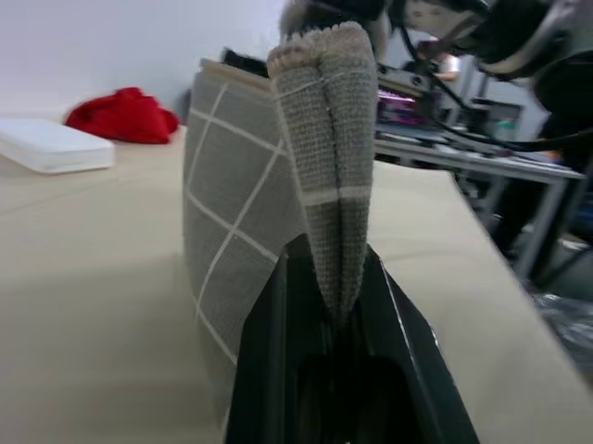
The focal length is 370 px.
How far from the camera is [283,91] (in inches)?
2.49

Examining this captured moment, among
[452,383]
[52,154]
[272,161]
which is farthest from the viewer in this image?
[52,154]

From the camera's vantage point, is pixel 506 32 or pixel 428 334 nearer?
pixel 428 334

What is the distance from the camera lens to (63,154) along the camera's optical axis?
398 millimetres

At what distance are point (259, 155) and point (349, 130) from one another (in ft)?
0.207

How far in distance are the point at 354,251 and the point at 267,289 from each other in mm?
19

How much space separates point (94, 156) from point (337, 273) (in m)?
0.451

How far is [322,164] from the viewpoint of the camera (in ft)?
0.204

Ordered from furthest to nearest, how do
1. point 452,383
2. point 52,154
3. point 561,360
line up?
point 52,154
point 561,360
point 452,383

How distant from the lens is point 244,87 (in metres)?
0.136

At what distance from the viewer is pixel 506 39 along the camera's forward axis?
0.856 feet

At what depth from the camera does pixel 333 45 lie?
0.206ft

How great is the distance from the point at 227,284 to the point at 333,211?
0.253 feet

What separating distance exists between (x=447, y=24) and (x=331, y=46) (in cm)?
24.5

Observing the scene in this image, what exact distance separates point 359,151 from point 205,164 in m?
0.100

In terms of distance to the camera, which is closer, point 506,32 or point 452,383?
point 452,383

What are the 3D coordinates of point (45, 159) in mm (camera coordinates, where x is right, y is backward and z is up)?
(-273, -394, 70)

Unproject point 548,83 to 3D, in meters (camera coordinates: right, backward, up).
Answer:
(0.199, -0.283, 0.110)

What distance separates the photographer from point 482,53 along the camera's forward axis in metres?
0.273

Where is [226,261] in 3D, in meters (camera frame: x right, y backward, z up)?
(-0.024, -0.128, -0.013)

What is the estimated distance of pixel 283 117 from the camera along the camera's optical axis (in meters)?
0.064

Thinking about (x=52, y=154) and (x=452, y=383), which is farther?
(x=52, y=154)

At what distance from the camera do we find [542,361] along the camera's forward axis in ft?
0.768
